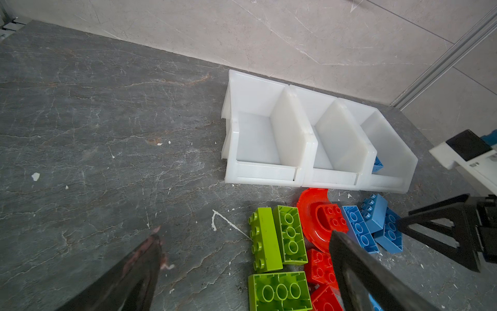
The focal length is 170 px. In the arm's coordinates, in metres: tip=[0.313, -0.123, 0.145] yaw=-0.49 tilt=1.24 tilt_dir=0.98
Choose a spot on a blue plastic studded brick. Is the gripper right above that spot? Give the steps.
Blue plastic studded brick: pixel (359, 233)
Where the gripper would land: (211, 287)
Error right in the picture ≈ 0.214 m
Error up in the picture ≈ 0.066 m
Picture right, in the arm's axes = (cos(yaw), sin(yaw)) = (cos(-0.49), sin(-0.49)) = (0.882, -0.471)
Picture up, in the arm's axes = (-sin(yaw), cos(yaw)) = (0.471, 0.882)
Move = error right × picture right + error up × picture up = 0.214 × (0.882, -0.471) + 0.066 × (0.471, 0.882) = (0.220, -0.043) m
Target = tip + move = (0.313, -0.123) + (0.220, -0.043) = (0.533, -0.166) m
Distance to move = √(0.220² + (-0.043)²) = 0.224 m
Lined up (within 0.02 m)? 0.224 ≥ 0.02, so no
